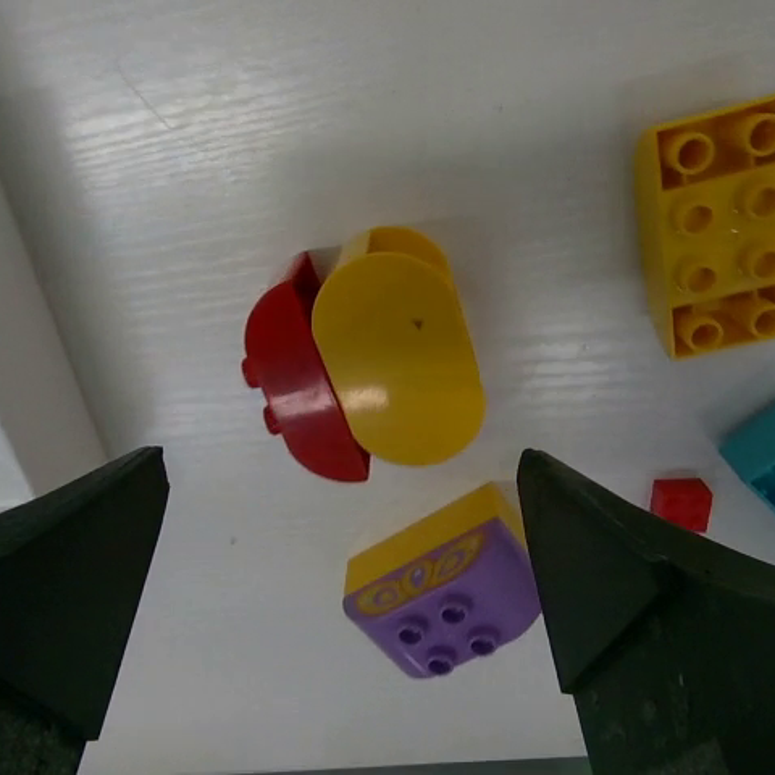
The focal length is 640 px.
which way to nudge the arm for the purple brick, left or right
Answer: Right.
